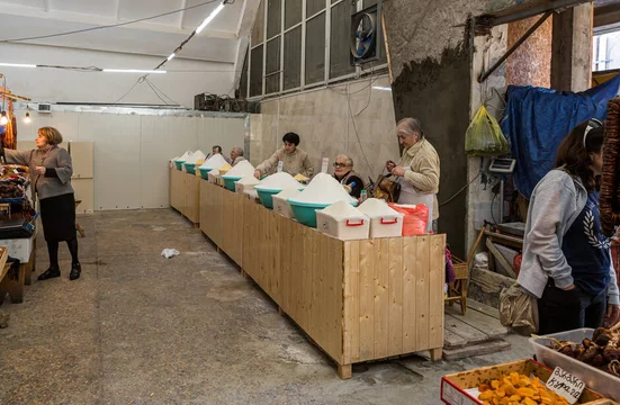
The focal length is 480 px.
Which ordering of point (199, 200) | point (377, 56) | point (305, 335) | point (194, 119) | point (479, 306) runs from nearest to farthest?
point (305, 335) < point (479, 306) < point (377, 56) < point (199, 200) < point (194, 119)

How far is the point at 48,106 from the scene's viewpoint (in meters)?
10.3

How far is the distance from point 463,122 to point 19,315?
457 centimetres

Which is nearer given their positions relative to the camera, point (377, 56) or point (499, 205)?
point (499, 205)

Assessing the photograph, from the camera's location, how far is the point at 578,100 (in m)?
4.54

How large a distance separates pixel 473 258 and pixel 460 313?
0.75 meters

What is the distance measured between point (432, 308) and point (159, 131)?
9.25 meters

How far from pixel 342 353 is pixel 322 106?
21.2 feet

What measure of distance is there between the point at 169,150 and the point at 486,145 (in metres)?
8.39

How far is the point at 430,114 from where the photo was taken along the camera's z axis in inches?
214

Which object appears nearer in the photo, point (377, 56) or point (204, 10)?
point (377, 56)

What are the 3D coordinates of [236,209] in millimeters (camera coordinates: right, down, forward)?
(-877, 87, 5790)

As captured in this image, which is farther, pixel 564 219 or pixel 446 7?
pixel 446 7

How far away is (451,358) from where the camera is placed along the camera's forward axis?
11.6ft

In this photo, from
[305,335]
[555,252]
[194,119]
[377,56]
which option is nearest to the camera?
[555,252]

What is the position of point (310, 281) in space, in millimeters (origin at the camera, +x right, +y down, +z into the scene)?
(-1, 593, 3633)

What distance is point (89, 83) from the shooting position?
1262 centimetres

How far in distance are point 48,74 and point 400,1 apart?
1009 centimetres

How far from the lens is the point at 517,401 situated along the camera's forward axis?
1.84m

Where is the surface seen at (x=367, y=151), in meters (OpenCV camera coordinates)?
(0.89, -0.79, 7.51)

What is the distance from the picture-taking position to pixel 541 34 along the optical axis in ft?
18.0

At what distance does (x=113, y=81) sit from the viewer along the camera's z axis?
1286 cm

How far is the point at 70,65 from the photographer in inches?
485
